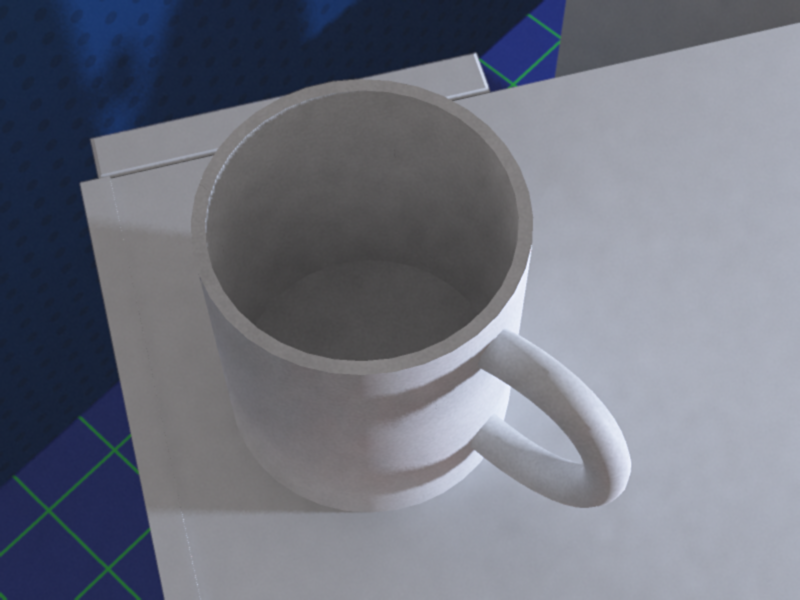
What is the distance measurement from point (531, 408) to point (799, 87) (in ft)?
0.415

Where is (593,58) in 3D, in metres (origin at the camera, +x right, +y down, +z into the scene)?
(0.074, -0.093, 0.581)

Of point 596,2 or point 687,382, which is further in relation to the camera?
point 596,2

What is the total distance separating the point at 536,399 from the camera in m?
0.308

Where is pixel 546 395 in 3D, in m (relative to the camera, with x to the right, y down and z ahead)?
(0.030, 0.019, 0.306)

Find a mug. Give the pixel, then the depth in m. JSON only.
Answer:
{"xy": [379, 274], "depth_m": 0.393}

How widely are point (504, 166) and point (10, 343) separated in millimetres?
751

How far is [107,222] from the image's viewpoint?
0.405 metres

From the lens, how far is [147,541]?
2.534ft

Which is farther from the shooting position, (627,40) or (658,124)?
(627,40)

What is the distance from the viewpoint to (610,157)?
41.5 cm

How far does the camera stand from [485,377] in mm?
326

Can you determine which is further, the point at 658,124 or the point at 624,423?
the point at 658,124

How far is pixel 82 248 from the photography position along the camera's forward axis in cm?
100.6

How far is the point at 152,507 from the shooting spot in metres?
0.368

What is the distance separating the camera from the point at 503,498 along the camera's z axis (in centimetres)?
36.9

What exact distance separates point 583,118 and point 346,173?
9.2cm

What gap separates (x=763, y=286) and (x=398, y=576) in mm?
124
